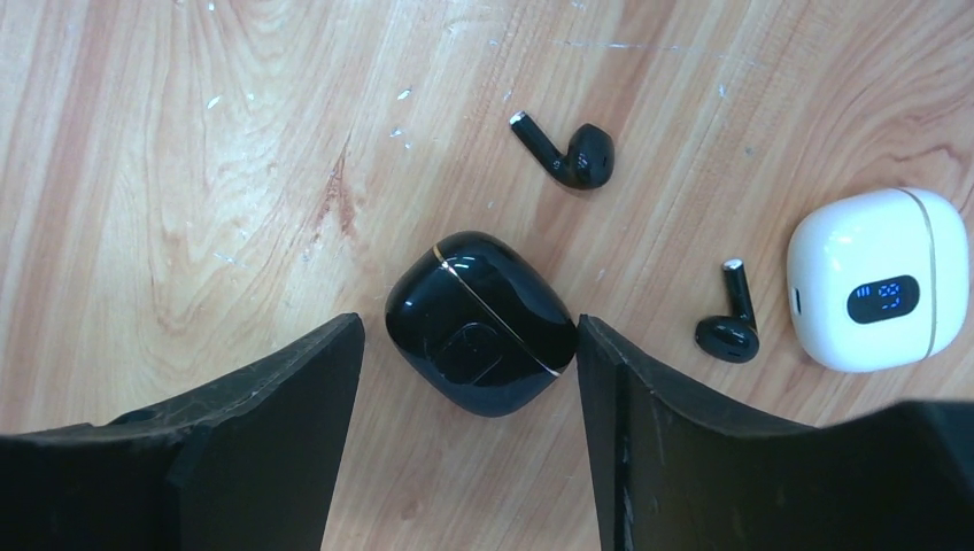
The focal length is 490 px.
width of the closed black charging case at pixel x=480, y=323 (inches) = 2.1
camera-to-closed black charging case at pixel x=480, y=323 distance (inches) = 5.3
the closed white charging case at pixel x=876, y=279 depth (inches) = 5.3
